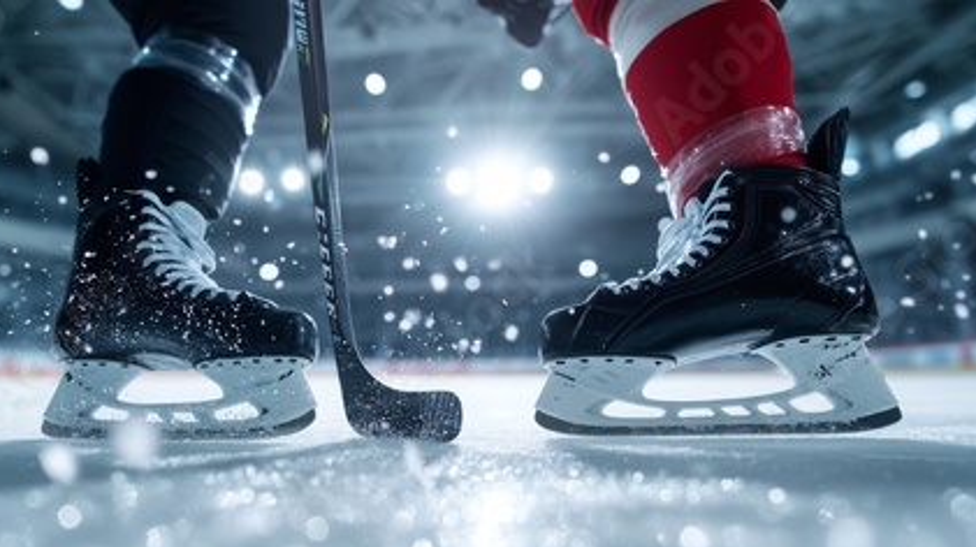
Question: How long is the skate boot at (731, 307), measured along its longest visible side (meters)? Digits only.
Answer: 0.283

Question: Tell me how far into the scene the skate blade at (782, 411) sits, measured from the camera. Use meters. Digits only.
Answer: 0.659

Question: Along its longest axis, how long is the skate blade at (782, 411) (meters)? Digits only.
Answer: 0.287

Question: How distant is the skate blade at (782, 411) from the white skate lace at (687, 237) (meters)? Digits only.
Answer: 0.164

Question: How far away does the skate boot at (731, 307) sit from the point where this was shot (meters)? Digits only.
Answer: 0.630

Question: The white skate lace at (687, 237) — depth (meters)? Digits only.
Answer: 0.682

